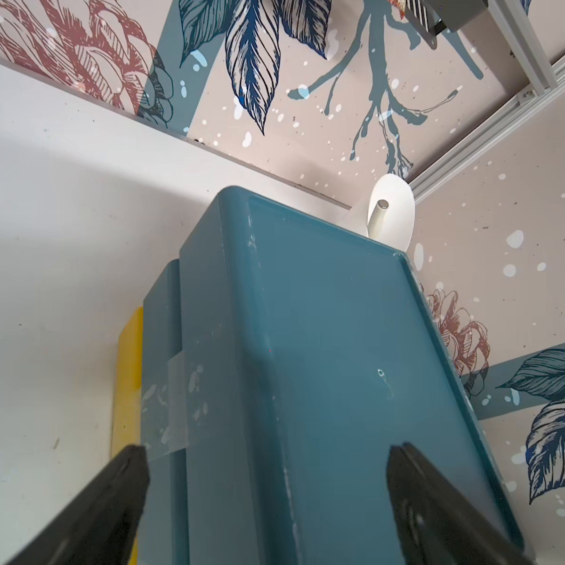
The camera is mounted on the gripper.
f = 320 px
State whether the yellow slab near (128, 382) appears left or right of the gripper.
left

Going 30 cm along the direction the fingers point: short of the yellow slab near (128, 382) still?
no

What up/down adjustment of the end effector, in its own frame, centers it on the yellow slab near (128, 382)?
down 10.0 cm

